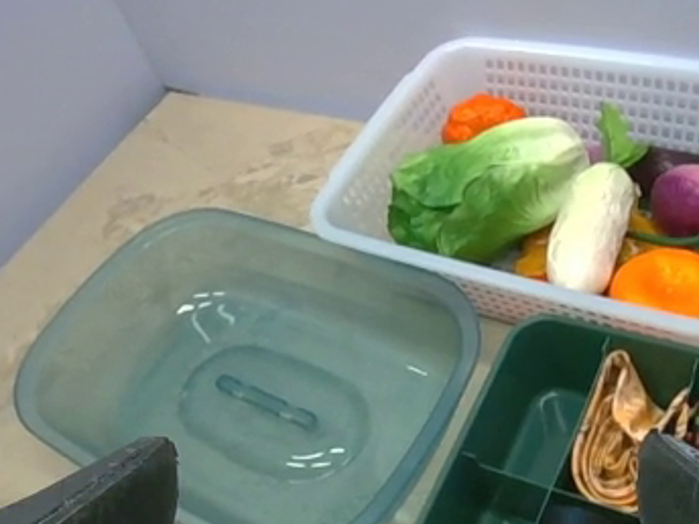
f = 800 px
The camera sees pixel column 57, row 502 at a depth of 4.2 inches.
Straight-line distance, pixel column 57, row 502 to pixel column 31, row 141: 35.5 inches.
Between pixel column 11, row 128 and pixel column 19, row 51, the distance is 3.2 inches.
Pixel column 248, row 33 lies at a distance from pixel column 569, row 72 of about 14.7 inches.
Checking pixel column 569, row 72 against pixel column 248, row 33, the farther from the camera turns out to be pixel column 248, row 33.
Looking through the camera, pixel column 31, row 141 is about 36.8 inches away.
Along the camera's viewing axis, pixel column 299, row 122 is 36.5 inches out.
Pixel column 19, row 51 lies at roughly 35.9 inches from the camera.
